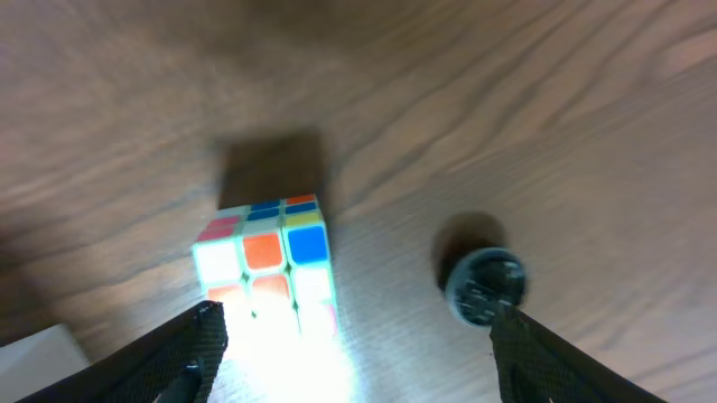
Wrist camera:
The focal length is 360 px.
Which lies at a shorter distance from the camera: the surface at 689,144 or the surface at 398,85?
surface at 398,85
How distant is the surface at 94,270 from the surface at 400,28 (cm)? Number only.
21.4
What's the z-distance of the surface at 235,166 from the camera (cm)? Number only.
19.8
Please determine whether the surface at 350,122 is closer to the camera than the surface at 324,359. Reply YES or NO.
YES
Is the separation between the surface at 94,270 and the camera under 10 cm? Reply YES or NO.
NO
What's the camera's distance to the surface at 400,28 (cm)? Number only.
19.6
